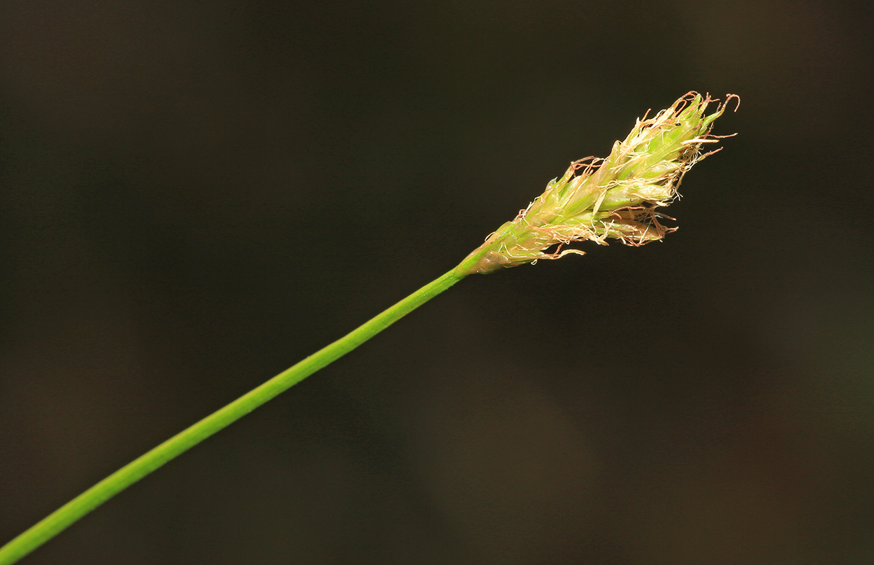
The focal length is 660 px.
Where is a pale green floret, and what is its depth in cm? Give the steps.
Position in the image: (608, 191)
Edges: (461, 270), (731, 97)
Size in the image = sqrt((731 - 461)^2 + (270 - 97)^2) = 321 px
Real size ≈ 1.9 cm
Distance = focal length * real size / size in the image = 660 * 1.9 / 321 = 3.9 cm
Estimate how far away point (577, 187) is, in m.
0.039
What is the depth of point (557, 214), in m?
0.039
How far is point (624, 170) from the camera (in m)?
0.039
